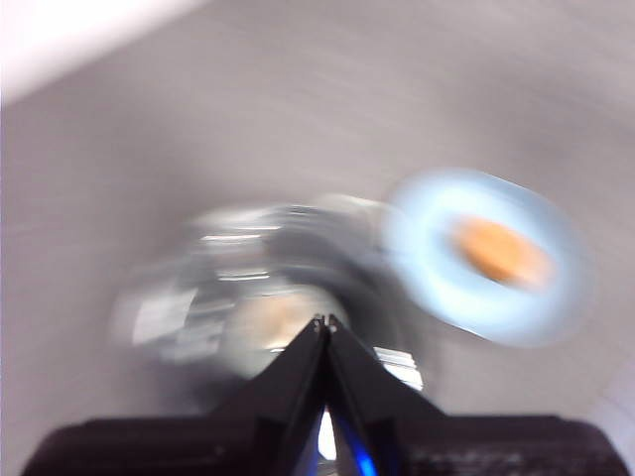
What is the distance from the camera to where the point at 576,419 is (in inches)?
18.47

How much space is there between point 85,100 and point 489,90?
0.590 meters

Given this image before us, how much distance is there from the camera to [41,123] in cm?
64.2

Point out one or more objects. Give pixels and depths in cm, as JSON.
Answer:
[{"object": "steamer", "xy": [258, 297], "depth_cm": 45.9}, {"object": "plate", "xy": [427, 227], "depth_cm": 55.8}, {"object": "potato", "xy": [501, 250], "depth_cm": 53.8}]

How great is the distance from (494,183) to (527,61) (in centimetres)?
23.7

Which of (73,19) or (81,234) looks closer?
(81,234)

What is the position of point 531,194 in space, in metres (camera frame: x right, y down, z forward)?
(0.264, -0.056, 0.579)

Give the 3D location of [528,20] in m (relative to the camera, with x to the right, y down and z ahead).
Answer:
(0.326, -0.350, 0.725)

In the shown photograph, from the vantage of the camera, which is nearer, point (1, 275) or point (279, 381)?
point (279, 381)

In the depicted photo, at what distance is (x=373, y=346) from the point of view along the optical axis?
1.548 feet

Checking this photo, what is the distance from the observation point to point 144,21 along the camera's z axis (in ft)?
2.284

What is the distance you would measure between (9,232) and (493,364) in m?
0.606

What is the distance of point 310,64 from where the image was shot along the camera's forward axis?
2.261ft

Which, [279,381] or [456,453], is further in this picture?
[279,381]

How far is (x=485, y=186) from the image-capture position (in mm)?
585

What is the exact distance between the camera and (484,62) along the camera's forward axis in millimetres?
688

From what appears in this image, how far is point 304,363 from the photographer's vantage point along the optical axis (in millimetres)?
99

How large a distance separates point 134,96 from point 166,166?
0.136m
